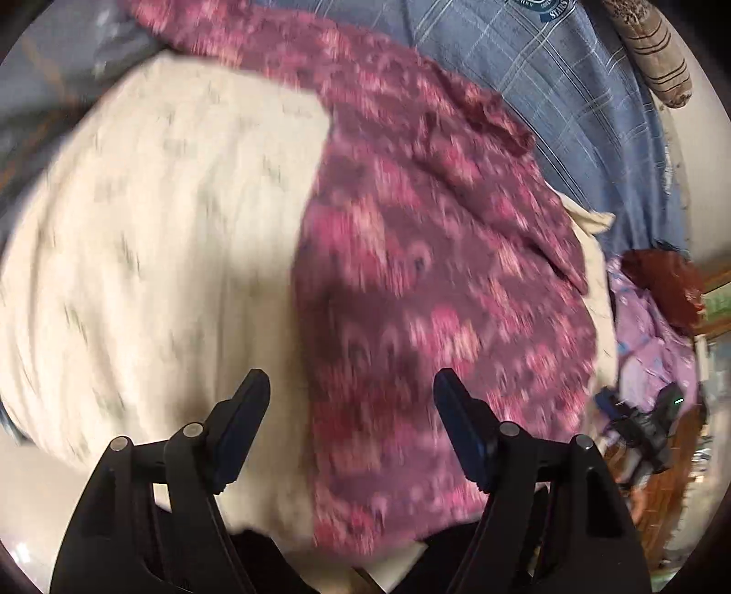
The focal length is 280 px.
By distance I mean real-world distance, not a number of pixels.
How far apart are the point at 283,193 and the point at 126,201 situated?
98 millimetres

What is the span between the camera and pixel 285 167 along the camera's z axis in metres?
0.165

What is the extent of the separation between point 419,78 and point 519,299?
29.7 centimetres

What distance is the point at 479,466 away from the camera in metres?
0.064

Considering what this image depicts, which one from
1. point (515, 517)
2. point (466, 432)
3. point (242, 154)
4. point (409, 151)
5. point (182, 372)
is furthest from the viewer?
point (409, 151)

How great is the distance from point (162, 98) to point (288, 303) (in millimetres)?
193

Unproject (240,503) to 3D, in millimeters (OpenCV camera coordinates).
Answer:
(-58, 100, 104)

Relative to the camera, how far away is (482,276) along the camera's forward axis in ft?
0.722

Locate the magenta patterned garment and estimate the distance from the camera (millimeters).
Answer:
(434, 297), 188 millimeters

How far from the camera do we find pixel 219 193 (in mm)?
140

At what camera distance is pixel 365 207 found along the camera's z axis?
0.574 feet

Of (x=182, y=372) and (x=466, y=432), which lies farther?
(x=182, y=372)

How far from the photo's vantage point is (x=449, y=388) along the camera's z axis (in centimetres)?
9.2

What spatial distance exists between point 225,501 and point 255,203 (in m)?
0.163

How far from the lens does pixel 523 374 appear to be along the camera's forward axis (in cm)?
21.9

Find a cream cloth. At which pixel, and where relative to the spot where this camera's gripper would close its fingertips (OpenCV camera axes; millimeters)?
[160, 229], offset (-104, -73, -12)

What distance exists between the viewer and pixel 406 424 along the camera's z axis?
0.156 metres

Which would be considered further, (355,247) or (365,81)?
(365,81)

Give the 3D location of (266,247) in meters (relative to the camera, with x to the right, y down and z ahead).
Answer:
(-0.050, -0.030, 0.146)
